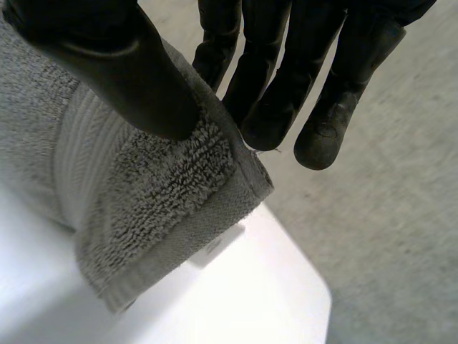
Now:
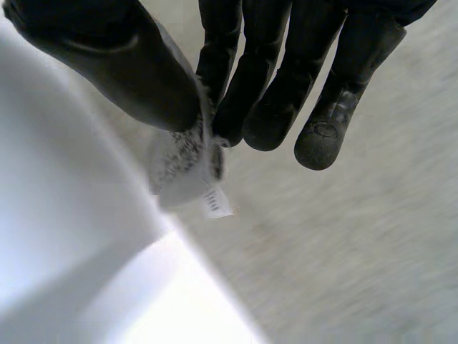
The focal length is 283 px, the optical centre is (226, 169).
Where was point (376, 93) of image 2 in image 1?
[426, 52]
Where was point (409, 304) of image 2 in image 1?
[454, 245]
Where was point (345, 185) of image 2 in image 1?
[393, 139]
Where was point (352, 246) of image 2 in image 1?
[399, 194]
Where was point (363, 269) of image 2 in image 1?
[409, 214]
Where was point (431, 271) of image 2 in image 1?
out of view
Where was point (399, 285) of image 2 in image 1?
[445, 228]
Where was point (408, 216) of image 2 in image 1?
[455, 165]
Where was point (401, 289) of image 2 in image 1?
[447, 232]
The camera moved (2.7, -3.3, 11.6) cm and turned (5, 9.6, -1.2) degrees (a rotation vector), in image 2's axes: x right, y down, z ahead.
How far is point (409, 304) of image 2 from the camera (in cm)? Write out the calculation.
Match in image 1: (454, 245)
Lens distortion: small
Without the rotation = (454, 245) rotated by (-5, -9.6, 1.2) degrees = (388, 266)
Shift in y = 266 - 304 = -38 px
Pixels from centre = 266 - 169 = 97 px
Depth = (focal length * move down - pixels from centre * move ahead) / shift = (283 * (-3.3) - 97 * 11.6) / (-38) = (-933.9 - 1125.2) / (-38) = -2059.1 / (-38) = 54.2 cm
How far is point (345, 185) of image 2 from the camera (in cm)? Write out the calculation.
Match in image 1: (393, 139)
Lens distortion: small
Without the rotation = (393, 139) rotated by (-5, -9.6, 1.2) degrees = (334, 168)
Shift in y = 168 - 185 = -17 px
Pixels from centre = 168 - 169 = -1 px
Depth = (focal length * move down - pixels from centre * move ahead) / shift = (283 * (-3.3) - (-1) * 11.6) / (-17) = (-933.9 - (-11.6)) / (-17) = -922.3 / (-17) = 54.3 cm
